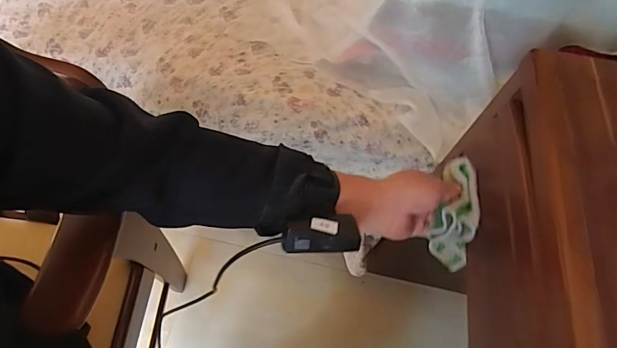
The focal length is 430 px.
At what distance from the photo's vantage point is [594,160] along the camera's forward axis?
43.2cm

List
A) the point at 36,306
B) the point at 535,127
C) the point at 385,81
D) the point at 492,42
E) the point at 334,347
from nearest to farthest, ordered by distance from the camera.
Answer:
the point at 36,306 < the point at 535,127 < the point at 492,42 < the point at 385,81 < the point at 334,347

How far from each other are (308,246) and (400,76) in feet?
1.315

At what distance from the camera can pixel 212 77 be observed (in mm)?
688

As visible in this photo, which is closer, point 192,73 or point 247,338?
point 192,73

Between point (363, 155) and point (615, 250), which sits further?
point (363, 155)

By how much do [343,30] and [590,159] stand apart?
40.1 centimetres

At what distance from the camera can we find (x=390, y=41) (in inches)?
26.26

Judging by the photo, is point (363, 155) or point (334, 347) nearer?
point (363, 155)

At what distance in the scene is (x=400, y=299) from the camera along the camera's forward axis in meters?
1.065

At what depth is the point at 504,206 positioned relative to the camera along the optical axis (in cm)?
52.0

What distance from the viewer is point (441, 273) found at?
1081mm

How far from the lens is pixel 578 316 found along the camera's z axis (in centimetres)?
34.8

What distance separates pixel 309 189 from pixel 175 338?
70.5 centimetres

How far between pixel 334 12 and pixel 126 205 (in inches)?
20.94

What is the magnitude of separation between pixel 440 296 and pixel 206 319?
1.817 ft

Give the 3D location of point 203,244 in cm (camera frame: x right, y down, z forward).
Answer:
(-28.9, 19.0, 114.5)

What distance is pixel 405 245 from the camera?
108.4cm

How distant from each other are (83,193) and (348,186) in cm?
25.6

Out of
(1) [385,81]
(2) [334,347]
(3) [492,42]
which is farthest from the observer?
(2) [334,347]

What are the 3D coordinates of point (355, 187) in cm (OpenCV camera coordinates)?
(4.5, 1.3, 44.9)

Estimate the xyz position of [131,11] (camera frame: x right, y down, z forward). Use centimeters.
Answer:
(-32.8, -30.1, 74.3)

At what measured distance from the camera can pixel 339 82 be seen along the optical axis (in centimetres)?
70.8
